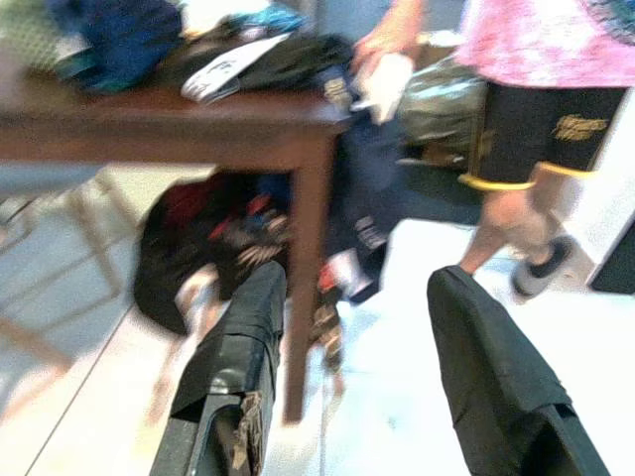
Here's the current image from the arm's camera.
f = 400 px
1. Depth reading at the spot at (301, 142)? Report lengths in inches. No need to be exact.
From the viewpoint of this photo, the spot at (301, 142) is 17 inches away.
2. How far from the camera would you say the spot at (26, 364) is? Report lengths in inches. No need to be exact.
The camera is separated from the spot at (26, 364) by 36 inches.
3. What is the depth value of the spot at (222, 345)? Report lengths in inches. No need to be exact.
The depth of the spot at (222, 345) is 3 inches.
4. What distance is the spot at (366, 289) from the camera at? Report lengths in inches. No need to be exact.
The spot at (366, 289) is at a depth of 27 inches.
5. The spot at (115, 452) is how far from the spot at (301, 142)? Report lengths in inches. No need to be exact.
The 3D distance between the spot at (301, 142) and the spot at (115, 452) comes to 30 inches.
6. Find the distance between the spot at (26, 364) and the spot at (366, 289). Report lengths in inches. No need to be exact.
The distance from the spot at (26, 364) to the spot at (366, 289) is 32 inches.
